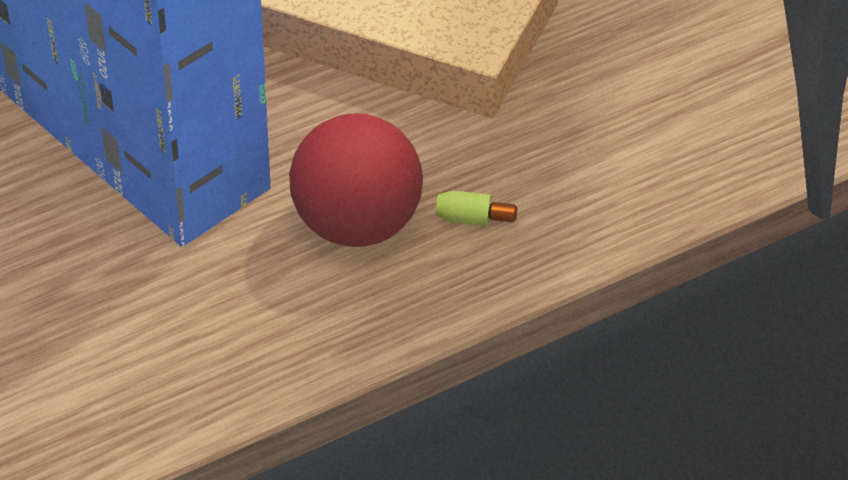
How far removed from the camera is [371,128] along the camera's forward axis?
3.280 feet

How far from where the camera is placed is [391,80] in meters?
1.105

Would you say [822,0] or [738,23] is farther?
[738,23]

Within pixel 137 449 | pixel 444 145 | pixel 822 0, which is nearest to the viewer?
pixel 822 0

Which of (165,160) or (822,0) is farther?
(165,160)

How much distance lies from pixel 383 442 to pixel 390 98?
1040 millimetres

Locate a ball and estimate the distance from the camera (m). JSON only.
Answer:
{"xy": [356, 180], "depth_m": 0.988}

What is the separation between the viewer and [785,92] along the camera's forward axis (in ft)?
3.651

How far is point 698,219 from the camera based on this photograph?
105.2 centimetres

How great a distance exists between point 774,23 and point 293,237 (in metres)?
0.303

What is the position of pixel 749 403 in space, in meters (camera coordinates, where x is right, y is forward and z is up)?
(0.334, 2.147, -0.168)

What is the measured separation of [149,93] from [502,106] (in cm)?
21.7

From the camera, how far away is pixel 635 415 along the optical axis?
213.4 cm

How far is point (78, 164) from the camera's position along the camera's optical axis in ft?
3.504

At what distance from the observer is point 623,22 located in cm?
114.6

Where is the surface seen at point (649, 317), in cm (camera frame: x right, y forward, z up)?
(23.9, 221.9, -8.2)

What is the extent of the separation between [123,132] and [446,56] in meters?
0.177

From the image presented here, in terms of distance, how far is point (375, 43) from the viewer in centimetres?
109.0
